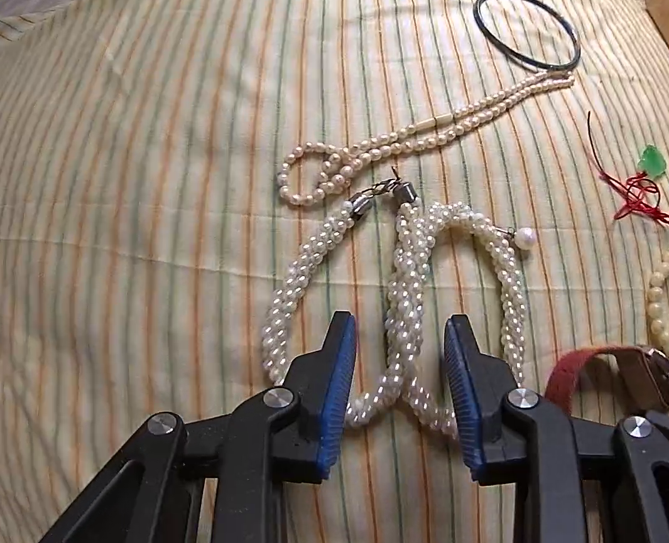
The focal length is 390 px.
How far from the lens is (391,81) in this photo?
0.154 metres

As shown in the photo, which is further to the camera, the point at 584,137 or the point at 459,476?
the point at 584,137

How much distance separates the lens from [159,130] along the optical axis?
0.144m

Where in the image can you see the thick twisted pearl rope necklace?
[401, 308]

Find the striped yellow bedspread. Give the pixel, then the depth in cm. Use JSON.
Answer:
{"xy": [81, 144], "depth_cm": 14.2}

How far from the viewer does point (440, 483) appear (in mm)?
118

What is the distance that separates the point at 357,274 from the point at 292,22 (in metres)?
0.128

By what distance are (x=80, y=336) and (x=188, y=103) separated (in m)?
0.105

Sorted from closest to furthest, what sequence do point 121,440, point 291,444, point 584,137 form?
point 291,444, point 121,440, point 584,137

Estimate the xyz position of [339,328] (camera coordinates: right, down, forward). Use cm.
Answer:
(0.1, 1.7, 11.2)

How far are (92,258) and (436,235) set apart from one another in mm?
133

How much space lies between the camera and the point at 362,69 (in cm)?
15.5

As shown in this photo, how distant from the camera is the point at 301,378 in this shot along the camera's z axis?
0.092m

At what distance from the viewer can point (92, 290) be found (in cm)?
12.8

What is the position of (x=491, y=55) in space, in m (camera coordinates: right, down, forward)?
(0.077, -0.108, 0.161)

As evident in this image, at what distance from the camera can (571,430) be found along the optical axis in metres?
0.064

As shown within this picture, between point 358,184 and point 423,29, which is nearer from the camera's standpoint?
point 358,184

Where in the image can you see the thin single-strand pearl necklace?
(426, 137)

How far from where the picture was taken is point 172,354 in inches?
4.91

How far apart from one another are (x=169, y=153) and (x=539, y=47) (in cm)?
19.7
